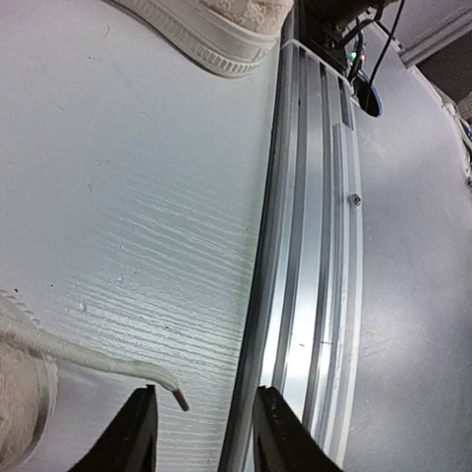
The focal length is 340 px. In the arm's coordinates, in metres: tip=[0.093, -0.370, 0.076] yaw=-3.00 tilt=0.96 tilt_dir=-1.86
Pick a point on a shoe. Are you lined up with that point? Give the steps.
Shoe: at (228, 36)
Spot straight below the gripper: (135, 382)
Error right in the image ≈ 0.030 m
Error up in the image ≈ 0.221 m
Image right, in the arm's axes = (cos(yaw), sin(yaw)) = (cos(-3.00), sin(-3.00)) = (-0.990, -0.141)
Image up, in the arm's axes = (-sin(yaw), cos(yaw)) = (0.141, -0.990)
Move = error right * image right + error up * image up = 0.030 * (-0.990, -0.141) + 0.221 * (0.141, -0.990) = (0.001, -0.223) m
New position = tip + move = (0.093, -0.370) + (0.001, -0.223) = (0.094, -0.593) m
Distance to move = sqrt(0.001^2 + (-0.223)^2) = 0.223 m
Lined up (within 0.02 m)? 0.223 >= 0.02, so no
